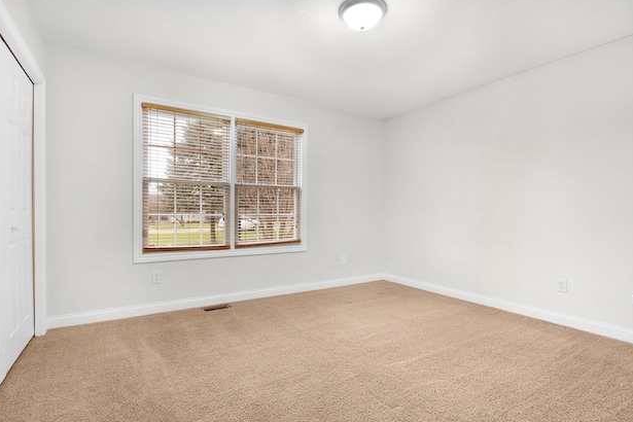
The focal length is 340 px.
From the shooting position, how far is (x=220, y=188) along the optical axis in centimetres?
390

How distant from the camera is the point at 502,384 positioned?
2.07 metres

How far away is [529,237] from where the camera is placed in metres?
3.48

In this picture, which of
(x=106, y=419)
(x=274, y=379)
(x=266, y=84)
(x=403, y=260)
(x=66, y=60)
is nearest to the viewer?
(x=106, y=419)

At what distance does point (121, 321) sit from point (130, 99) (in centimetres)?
218

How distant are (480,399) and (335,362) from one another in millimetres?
936

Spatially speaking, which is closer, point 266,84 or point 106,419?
point 106,419

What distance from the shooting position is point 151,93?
348 centimetres

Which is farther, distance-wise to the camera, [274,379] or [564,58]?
[564,58]

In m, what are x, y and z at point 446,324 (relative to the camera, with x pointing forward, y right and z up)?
(3.21, 1.25, -1.09)

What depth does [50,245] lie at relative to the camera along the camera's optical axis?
303 centimetres

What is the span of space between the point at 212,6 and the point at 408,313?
130 inches

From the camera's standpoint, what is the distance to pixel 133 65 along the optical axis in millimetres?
3398

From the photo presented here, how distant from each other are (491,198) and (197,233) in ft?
11.0

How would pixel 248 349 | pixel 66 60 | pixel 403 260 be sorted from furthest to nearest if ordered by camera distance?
pixel 403 260
pixel 66 60
pixel 248 349

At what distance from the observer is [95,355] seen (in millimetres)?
2479

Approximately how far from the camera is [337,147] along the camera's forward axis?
4.81 metres

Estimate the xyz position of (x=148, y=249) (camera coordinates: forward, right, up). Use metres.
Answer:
(3.46, -1.72, -0.40)

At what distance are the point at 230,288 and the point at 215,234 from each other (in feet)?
2.18

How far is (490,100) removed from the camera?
385cm

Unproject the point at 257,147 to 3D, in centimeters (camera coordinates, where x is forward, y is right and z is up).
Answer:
(419, -73, 79)

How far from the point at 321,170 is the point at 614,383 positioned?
3.56 meters

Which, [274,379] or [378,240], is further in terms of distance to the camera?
[378,240]
